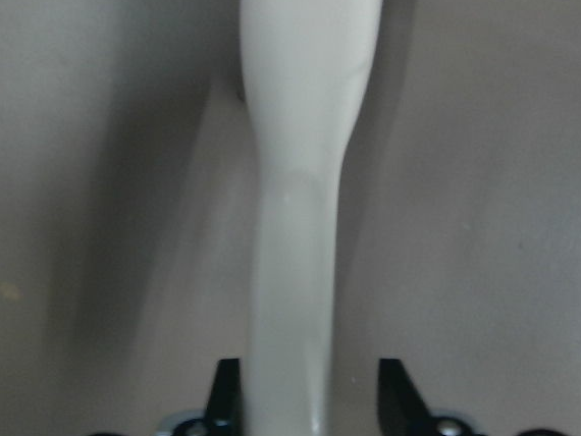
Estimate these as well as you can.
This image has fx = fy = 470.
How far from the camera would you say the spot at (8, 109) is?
0.180 meters

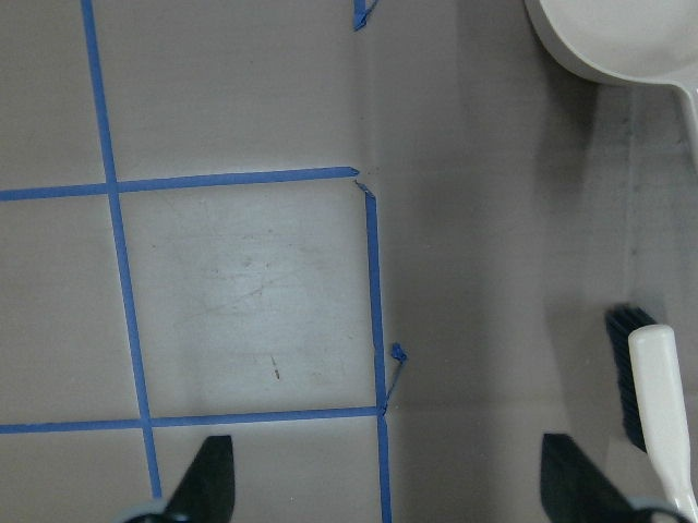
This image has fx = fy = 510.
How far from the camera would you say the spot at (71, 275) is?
0.487 meters

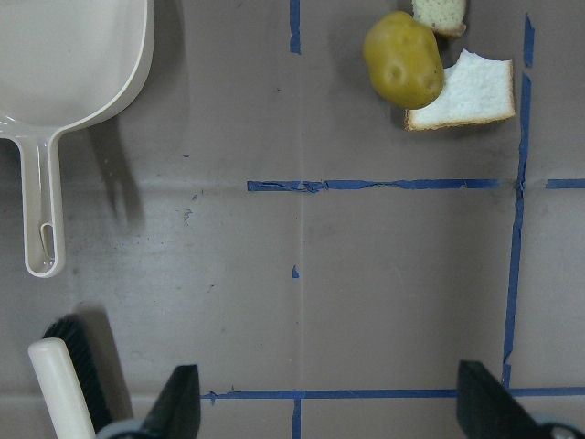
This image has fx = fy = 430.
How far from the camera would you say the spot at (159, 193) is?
0.453 meters

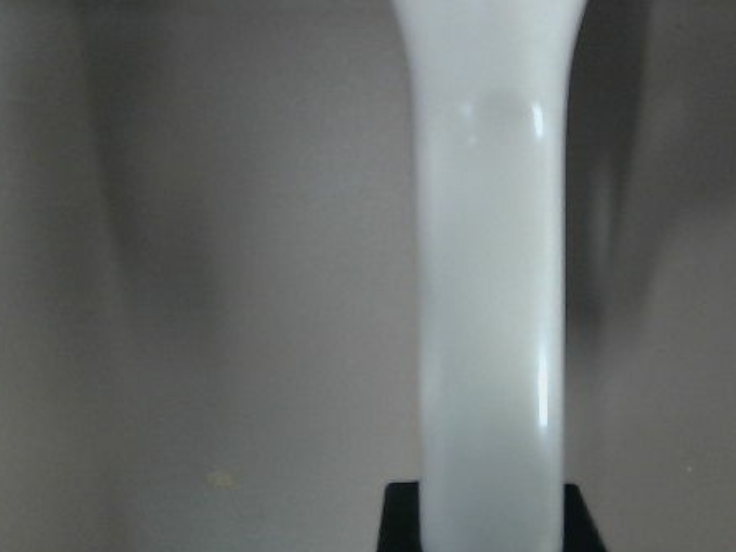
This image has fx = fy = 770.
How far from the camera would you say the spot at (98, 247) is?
0.210 meters

